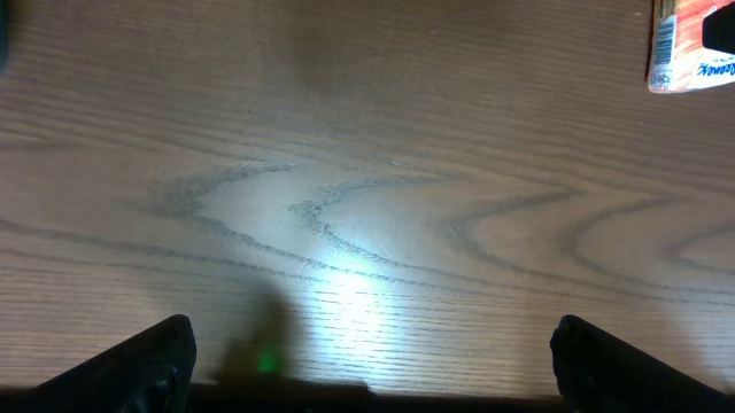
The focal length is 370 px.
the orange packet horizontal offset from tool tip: right: 21.0 cm
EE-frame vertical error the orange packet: up: 4.8 cm
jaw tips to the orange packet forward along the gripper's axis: 18.9 cm
